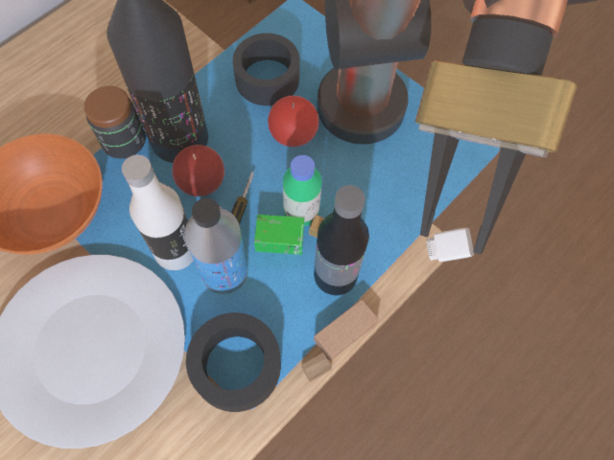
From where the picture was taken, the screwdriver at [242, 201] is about 0.853 metres away.
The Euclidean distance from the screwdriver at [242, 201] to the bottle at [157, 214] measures 0.186 metres.
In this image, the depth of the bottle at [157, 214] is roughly 0.685 metres.
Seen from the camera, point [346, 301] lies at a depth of 0.814 metres.
